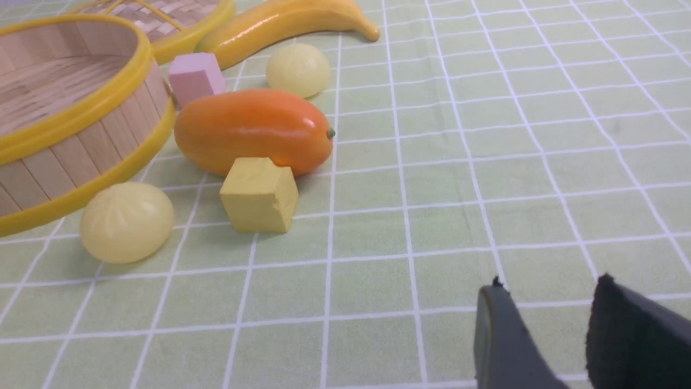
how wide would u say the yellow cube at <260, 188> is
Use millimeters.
Looks like 51 mm.
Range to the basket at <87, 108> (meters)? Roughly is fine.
I'd say 0.33 m.
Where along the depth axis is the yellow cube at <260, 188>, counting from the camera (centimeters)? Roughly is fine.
The depth is 29 cm.
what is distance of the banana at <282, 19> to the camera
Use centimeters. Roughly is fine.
Looks like 49 cm.
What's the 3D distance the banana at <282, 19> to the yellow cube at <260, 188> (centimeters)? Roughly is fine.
Roughly 26 cm.
